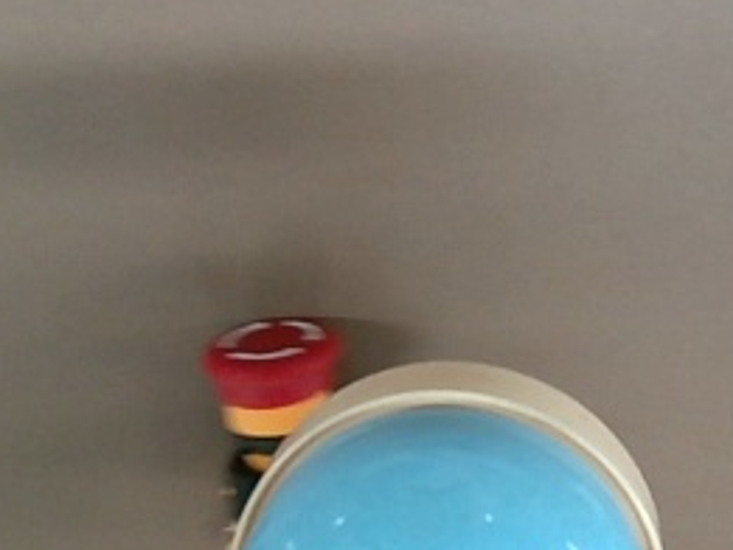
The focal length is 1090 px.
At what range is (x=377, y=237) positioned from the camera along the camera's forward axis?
0.32 meters

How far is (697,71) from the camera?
29.9cm

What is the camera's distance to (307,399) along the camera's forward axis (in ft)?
1.01

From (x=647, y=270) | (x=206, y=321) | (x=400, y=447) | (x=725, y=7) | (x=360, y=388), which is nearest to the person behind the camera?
(x=400, y=447)

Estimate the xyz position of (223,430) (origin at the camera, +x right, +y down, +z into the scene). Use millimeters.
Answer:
(-43, 47, 344)

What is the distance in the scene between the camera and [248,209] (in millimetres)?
326

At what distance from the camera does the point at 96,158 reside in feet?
1.07

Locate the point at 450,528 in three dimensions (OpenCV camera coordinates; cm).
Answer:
(1.1, 3.1, 13.6)

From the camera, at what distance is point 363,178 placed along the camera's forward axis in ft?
1.05

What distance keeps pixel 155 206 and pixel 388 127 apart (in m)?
0.07

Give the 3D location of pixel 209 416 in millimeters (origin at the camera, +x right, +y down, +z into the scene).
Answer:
(-47, 43, 344)

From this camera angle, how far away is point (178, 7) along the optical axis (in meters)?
0.31

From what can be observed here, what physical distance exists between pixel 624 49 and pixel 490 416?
0.18 metres

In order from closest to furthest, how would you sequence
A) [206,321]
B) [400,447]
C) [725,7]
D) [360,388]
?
[400,447], [360,388], [725,7], [206,321]

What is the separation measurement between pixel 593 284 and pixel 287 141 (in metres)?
0.10

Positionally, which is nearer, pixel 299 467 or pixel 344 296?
pixel 299 467

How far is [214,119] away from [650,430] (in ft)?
0.53

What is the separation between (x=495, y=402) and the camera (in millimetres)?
154

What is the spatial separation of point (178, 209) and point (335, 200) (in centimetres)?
4.6

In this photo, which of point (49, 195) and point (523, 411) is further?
point (49, 195)

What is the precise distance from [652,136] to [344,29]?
94mm

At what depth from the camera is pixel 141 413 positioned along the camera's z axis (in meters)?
0.35

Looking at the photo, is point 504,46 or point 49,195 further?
point 49,195
